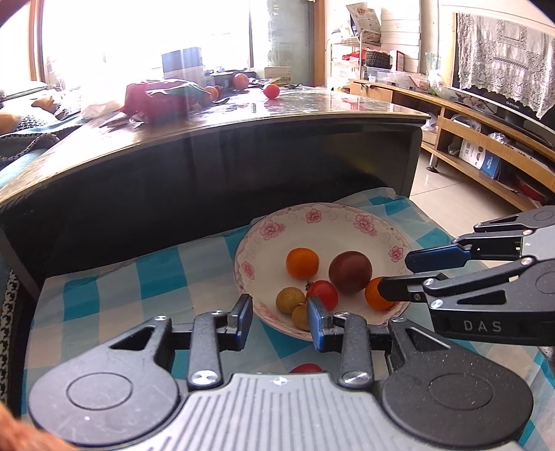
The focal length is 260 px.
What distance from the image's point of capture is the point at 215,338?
8.4 cm

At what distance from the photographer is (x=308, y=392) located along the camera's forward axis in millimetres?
50

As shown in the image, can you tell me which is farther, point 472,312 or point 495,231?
point 495,231

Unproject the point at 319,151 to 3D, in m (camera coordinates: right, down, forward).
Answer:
(0.049, -0.108, 0.297)

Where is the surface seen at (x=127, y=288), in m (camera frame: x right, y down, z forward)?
(-0.170, 0.054, 0.249)

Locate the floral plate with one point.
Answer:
(263, 228)

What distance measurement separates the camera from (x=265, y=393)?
49 millimetres

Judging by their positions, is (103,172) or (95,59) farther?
(95,59)

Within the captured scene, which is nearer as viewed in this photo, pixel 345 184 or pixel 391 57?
pixel 345 184

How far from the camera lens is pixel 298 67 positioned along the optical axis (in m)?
2.301

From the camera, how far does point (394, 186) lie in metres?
0.402

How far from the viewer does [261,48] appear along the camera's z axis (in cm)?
206.0

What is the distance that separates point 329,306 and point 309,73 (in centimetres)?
287.3

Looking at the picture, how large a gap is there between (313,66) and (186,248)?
276.4 cm

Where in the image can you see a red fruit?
(307, 367)

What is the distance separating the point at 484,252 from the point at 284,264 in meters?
0.193

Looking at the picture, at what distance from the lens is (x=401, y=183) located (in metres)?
0.404

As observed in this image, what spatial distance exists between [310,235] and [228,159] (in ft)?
0.416

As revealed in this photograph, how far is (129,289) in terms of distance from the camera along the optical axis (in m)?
0.249
